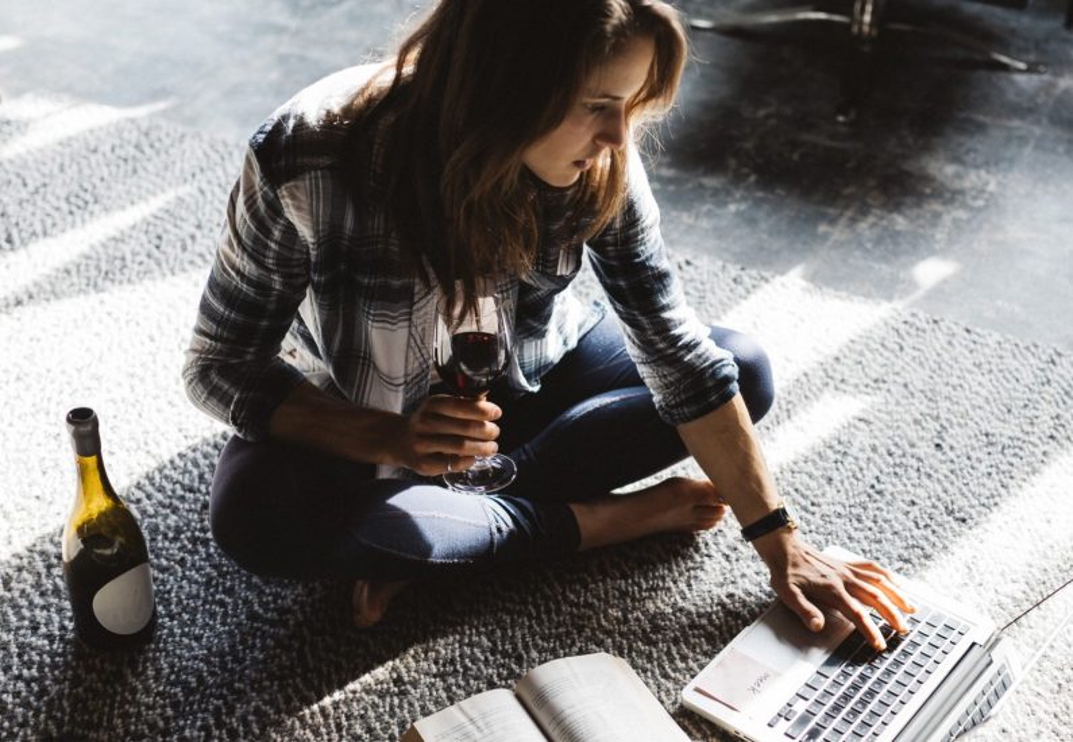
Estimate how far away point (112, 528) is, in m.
1.310
